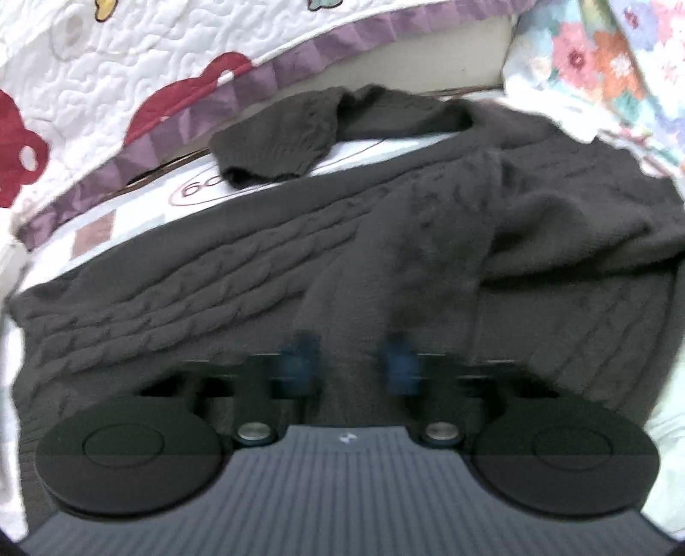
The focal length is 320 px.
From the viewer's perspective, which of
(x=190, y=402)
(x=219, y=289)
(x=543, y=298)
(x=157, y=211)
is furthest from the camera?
(x=157, y=211)

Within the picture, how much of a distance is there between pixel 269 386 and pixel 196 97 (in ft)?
1.283

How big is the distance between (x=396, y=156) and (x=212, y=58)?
0.263 metres

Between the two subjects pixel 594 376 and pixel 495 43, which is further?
pixel 495 43

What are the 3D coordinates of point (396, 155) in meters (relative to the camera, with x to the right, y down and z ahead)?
(0.056, -0.122, 0.328)

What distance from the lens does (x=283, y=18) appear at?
1.017ft

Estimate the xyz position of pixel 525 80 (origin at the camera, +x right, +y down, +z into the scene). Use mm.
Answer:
(367, -382, 488)

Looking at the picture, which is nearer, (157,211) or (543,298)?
(543,298)

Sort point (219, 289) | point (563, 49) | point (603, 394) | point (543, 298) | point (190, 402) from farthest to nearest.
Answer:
point (563, 49), point (219, 289), point (543, 298), point (603, 394), point (190, 402)

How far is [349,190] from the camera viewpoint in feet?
0.935

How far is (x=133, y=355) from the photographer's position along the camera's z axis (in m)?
0.180

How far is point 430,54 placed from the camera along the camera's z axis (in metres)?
0.428

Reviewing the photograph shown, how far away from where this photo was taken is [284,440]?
0.060 metres

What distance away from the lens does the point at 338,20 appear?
1.095 ft

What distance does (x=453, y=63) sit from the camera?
455 mm

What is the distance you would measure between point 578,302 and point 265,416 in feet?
0.700

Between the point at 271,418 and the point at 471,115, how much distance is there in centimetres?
37.7

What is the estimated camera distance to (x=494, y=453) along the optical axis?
5.3 cm

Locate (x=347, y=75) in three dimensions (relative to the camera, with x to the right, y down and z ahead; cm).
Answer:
(0.5, -28.1, 40.3)

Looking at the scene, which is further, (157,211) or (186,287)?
(157,211)

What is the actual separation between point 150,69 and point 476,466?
1.483 feet

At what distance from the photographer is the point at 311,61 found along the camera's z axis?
362 mm

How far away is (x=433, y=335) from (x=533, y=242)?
92 mm
